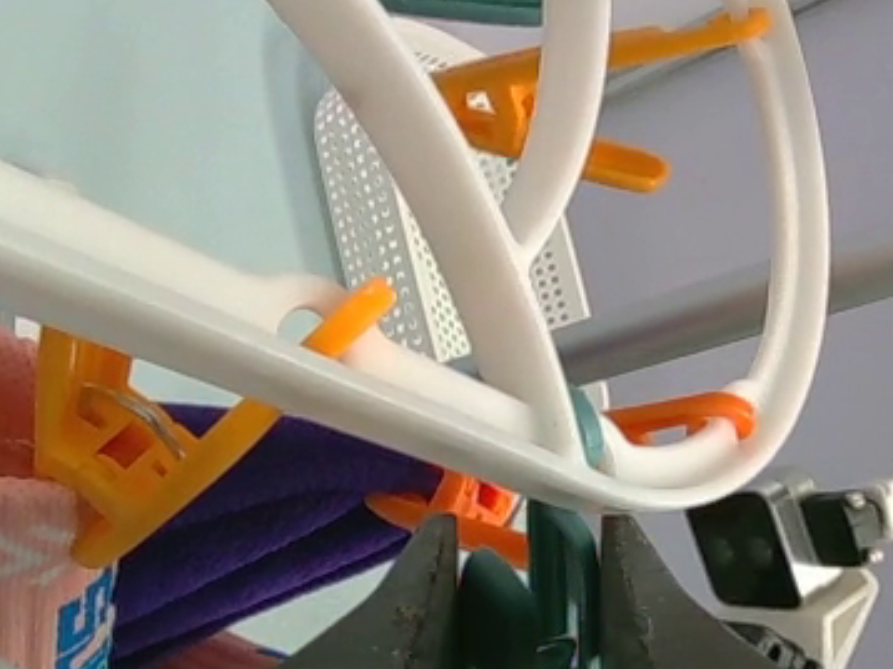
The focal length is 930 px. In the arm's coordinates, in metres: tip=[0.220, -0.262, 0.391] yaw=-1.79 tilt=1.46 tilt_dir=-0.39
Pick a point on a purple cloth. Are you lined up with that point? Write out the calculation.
Purple cloth: at (283, 527)
Spot straight below the gripper: (524, 538)
Offset right in the image ≈ -0.005 m
Offset up in the image ≈ 0.011 m
Image right, in the arm's axes = (cos(yaw), sin(yaw)) = (cos(-1.79), sin(-1.79)) = (-0.217, -0.976)
Image up, in the arm's axes = (-sin(yaw), cos(yaw)) = (0.976, -0.217)
Move = offset right × image right + offset up × image up = -0.005 × (-0.217, -0.976) + 0.011 × (0.976, -0.217) = (0.012, 0.002) m
New position = tip + move = (0.220, -0.262) + (0.012, 0.002) = (0.232, -0.260) m
Length of the move = √(0.012² + 0.002²) = 0.012 m
Lined up (within 0.02 m)? 0.012 < 0.02, so yes
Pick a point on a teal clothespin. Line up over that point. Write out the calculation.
Teal clothespin: at (527, 635)
Spot straight below the gripper: (524, 538)
Offset right in the image ≈ -0.016 m
Offset up in the image ≈ -0.022 m
Image right, in the arm's axes = (cos(yaw), sin(yaw)) = (cos(-1.79), sin(-1.79)) = (-0.217, -0.976)
Image up, in the arm's axes = (-sin(yaw), cos(yaw)) = (0.976, -0.217)
Move = offset right × image right + offset up × image up = -0.016 × (-0.217, -0.976) + (-0.022) × (0.976, -0.217) = (-0.018, 0.020) m
New position = tip + move = (0.220, -0.262) + (-0.018, 0.020) = (0.202, -0.242) m
Length of the move = √((-0.018)² + 0.020²) = 0.027 m
Lined up already (within 0.02 m)? 0.027 ≥ 0.02, so no
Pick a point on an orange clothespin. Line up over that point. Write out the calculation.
Orange clothespin: at (133, 468)
Spot straight below the gripper: (524, 538)
Offset right in the image ≈ -0.051 m
Offset up in the image ≈ 0.000 m
Image right, in the arm's axes = (cos(yaw), sin(yaw)) = (cos(-1.79), sin(-1.79)) = (-0.217, -0.976)
Image up, in the arm's axes = (-sin(yaw), cos(yaw)) = (0.976, -0.217)
Move = offset right × image right + offset up × image up = -0.051 × (-0.217, -0.976) + 0.000 × (0.976, -0.217) = (0.011, 0.050) m
New position = tip + move = (0.220, -0.262) + (0.011, 0.050) = (0.231, -0.212) m
Length of the move = √(0.011² + 0.050²) = 0.051 m
Lined up already (within 0.02 m)? 0.051 ≥ 0.02, so no
